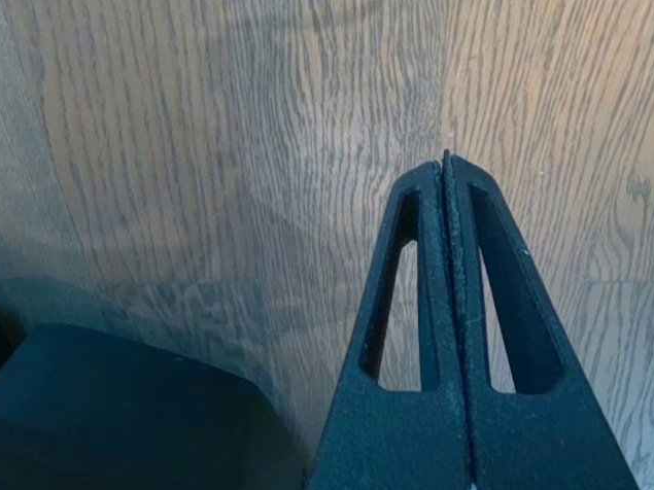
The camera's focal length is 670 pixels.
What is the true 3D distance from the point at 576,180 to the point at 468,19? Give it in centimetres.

About 14.5cm apart.

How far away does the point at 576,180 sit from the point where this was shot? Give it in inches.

Roughly 17.5in.

